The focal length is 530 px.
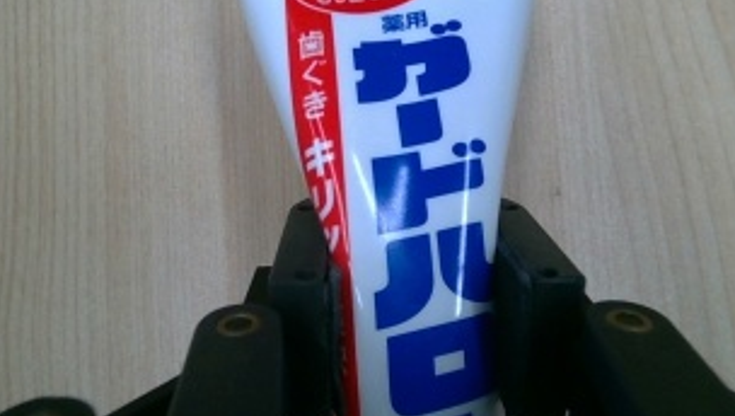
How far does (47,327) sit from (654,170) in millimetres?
146

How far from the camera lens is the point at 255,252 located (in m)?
0.122

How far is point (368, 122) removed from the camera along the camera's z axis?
0.076 metres

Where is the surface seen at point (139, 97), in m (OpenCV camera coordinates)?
(-0.054, -0.026, 0.124)

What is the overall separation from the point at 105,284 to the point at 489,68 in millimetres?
97

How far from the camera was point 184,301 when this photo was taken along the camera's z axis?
0.396ft

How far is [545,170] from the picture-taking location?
0.124 m

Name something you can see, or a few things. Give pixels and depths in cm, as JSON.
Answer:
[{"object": "table", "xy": [32, 148], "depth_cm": 12.2}, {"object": "tube", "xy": [414, 187], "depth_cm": 7.7}]

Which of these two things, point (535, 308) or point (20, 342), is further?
point (20, 342)

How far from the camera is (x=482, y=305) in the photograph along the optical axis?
0.080 metres

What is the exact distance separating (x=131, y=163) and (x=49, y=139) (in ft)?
0.068

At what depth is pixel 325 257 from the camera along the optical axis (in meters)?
0.078

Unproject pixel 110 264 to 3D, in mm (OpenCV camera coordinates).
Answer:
(-60, 13, 121)

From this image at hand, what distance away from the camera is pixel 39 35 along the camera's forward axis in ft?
0.408

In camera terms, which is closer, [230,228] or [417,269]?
[417,269]

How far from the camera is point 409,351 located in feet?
0.255

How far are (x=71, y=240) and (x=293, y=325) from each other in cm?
7.7
